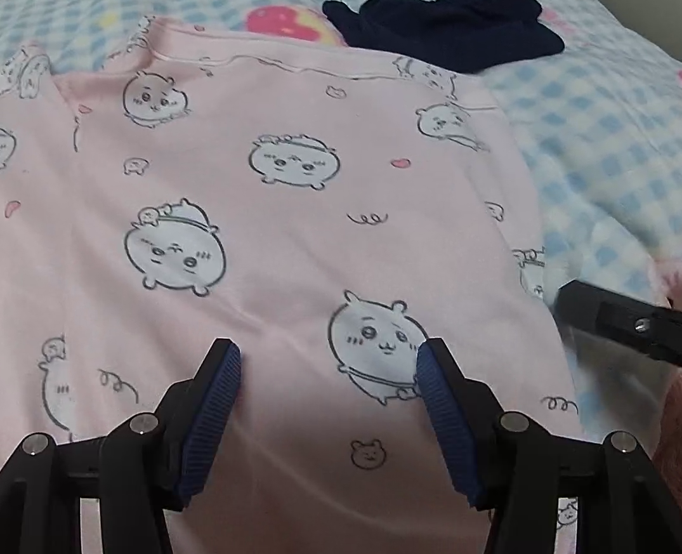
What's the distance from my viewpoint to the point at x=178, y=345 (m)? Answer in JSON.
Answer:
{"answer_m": 0.12}
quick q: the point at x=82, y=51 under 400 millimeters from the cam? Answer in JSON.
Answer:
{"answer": true}
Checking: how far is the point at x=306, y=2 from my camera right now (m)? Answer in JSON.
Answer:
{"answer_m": 0.29}
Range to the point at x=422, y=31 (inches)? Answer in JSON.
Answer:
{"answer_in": 11}
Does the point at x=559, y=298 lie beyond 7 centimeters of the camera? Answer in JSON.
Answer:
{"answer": true}
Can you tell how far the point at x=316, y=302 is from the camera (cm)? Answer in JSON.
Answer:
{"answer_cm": 14}
